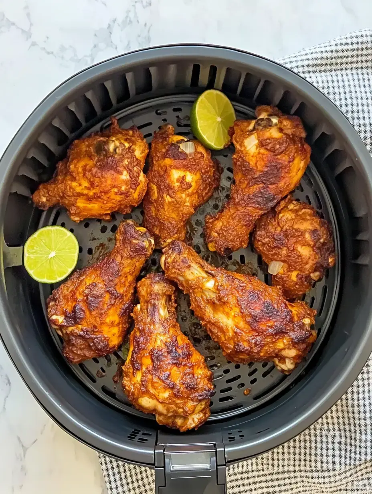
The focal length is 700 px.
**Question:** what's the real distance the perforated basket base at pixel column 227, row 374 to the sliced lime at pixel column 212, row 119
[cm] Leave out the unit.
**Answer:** 18.5

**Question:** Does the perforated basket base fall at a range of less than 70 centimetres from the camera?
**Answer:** yes

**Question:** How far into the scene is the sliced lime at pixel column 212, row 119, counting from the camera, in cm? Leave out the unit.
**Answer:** 49.3

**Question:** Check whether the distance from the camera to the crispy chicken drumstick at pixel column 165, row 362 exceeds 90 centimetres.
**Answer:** no

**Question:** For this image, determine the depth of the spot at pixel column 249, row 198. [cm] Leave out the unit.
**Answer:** 48.0

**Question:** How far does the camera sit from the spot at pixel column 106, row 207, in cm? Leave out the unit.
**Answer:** 48.4

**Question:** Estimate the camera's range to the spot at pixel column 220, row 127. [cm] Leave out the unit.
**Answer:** 49.6

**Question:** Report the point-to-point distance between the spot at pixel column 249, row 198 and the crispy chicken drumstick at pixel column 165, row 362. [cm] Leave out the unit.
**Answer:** 12.6

